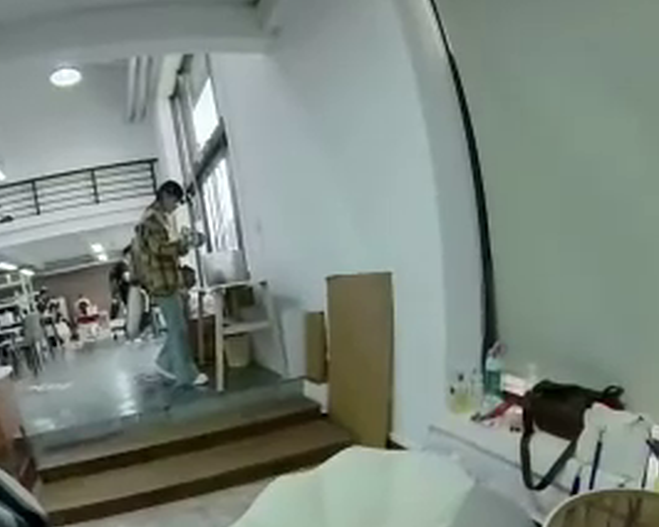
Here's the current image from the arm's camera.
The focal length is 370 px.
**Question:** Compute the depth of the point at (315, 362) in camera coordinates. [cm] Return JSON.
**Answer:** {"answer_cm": 249.9}

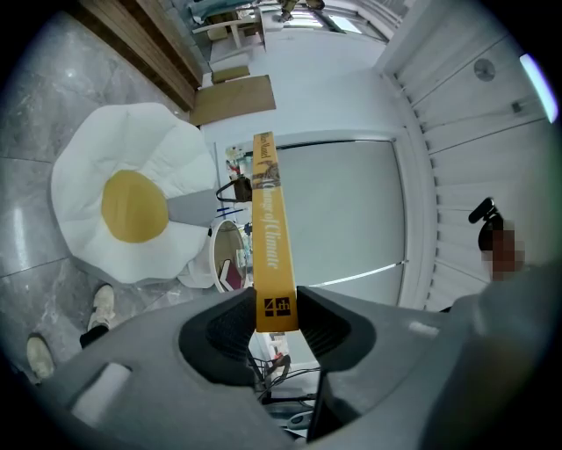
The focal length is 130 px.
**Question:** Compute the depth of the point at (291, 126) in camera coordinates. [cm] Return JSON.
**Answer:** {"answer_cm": 81.5}

